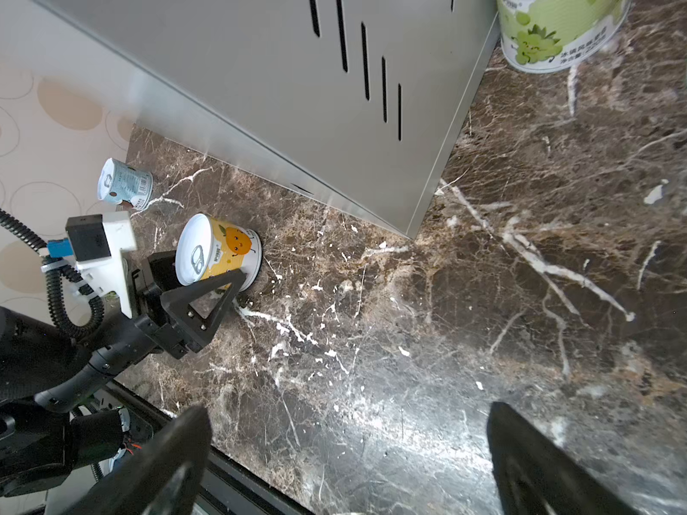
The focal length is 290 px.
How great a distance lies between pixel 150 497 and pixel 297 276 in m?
0.24

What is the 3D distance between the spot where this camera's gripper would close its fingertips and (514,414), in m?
0.05

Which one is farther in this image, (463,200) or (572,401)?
(463,200)

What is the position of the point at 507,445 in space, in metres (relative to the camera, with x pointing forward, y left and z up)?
(0.081, -0.046, -0.050)

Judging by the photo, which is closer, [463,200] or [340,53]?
[340,53]

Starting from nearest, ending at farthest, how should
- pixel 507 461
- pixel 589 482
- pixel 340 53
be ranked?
pixel 589 482, pixel 507 461, pixel 340 53

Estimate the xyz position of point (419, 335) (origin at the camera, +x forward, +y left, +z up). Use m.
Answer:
(0.227, -0.060, -0.058)

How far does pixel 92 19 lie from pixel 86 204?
0.80 meters

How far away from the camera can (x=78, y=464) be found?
0.40 metres

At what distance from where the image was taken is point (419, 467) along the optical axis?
0.699 ft

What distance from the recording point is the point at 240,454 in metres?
0.32

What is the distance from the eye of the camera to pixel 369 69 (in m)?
0.14

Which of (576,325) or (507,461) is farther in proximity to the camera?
(576,325)

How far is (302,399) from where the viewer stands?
282mm

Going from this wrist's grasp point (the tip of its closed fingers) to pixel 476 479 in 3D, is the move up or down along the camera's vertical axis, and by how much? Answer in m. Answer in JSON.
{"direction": "down", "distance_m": 0.089}

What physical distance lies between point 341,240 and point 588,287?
0.19 metres

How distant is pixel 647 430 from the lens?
15.1 cm

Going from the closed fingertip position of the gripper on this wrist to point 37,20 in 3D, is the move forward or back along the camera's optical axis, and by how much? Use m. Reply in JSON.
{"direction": "back", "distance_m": 0.025}

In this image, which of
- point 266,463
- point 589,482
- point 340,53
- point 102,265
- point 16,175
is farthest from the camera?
point 16,175

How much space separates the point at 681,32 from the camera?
166 mm

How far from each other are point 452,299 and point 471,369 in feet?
0.16

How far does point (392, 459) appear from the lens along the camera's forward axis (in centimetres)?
22.5

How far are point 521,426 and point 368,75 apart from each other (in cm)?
14.4

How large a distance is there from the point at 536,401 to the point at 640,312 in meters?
0.07

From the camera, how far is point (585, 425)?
0.542ft

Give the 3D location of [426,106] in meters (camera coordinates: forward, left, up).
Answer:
(0.185, -0.054, 0.092)

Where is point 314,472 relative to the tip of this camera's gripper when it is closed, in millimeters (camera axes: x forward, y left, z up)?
(168, 26, -132)
